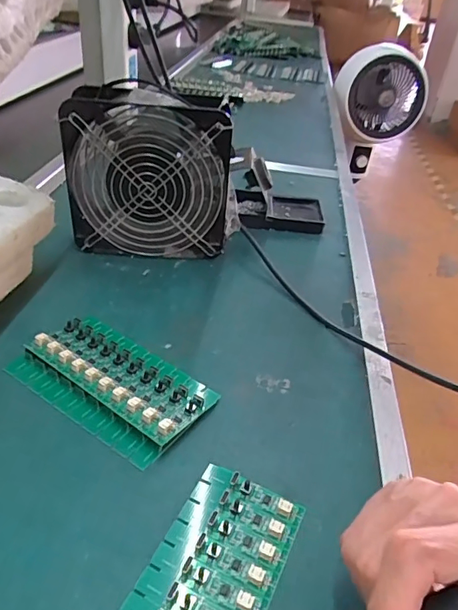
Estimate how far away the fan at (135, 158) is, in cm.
46.8
